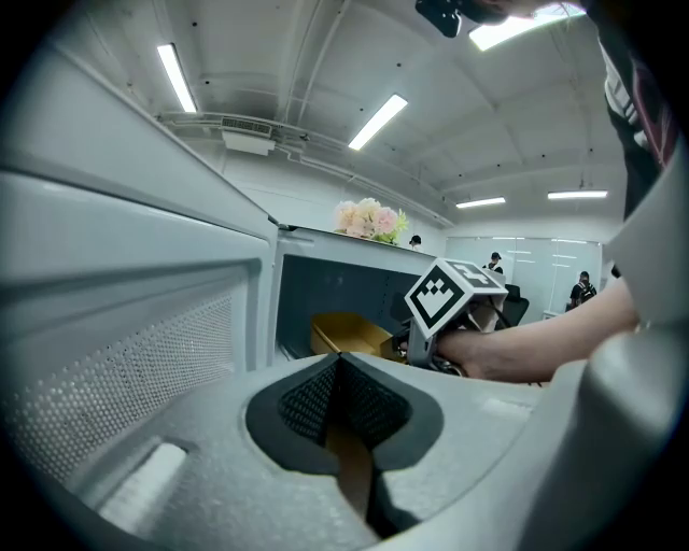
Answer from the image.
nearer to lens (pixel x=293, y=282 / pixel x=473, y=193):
Pixel x=293, y=282.
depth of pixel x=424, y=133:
8.0 feet.
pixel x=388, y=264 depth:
0.7 feet.
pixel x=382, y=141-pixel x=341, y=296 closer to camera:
Pixel x=341, y=296.
